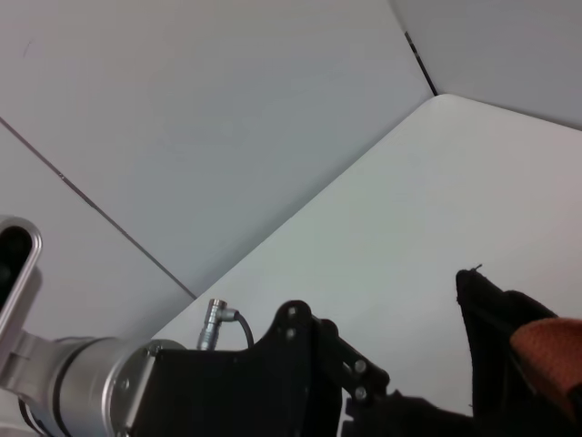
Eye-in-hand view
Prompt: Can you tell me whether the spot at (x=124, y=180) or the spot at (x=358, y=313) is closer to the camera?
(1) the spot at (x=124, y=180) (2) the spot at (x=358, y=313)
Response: 2

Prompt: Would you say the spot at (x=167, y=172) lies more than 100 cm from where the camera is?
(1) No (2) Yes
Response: 1

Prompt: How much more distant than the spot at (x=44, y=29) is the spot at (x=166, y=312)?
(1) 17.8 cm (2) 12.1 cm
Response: 1

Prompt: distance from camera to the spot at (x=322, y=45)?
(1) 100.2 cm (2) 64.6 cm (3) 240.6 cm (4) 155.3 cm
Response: 2

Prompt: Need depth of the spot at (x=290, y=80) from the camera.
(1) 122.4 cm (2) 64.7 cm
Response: 2

